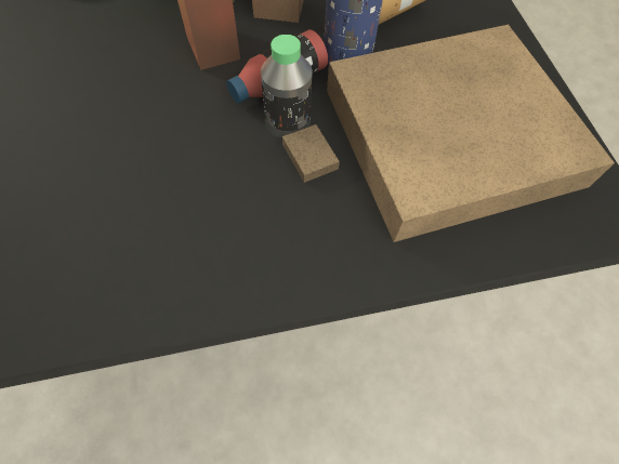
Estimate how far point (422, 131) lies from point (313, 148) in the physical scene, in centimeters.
12.4 centimeters
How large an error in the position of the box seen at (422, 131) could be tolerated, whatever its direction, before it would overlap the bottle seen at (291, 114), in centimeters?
3.4 centimeters
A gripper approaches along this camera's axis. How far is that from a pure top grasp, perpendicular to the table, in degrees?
26°
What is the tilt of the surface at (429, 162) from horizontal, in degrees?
0°
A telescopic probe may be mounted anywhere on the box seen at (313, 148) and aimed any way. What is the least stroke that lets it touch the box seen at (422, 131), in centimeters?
2.6 centimeters
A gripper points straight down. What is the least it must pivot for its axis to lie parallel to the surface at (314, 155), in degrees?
90°
